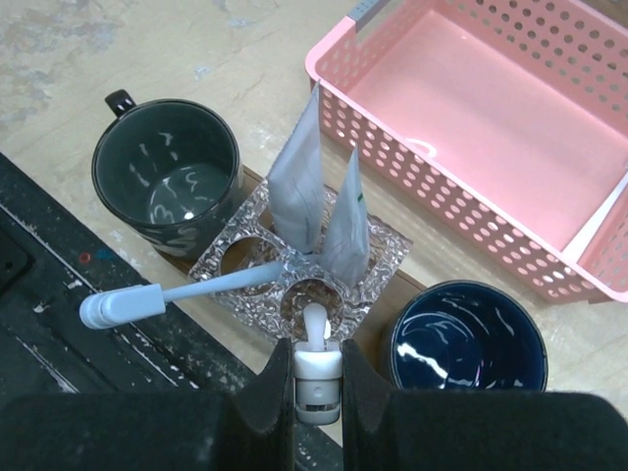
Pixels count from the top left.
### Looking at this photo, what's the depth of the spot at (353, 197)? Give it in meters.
0.185 meters.

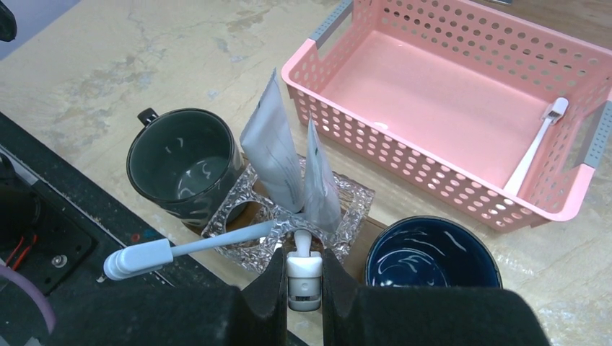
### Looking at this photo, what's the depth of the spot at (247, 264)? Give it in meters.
0.230 meters.

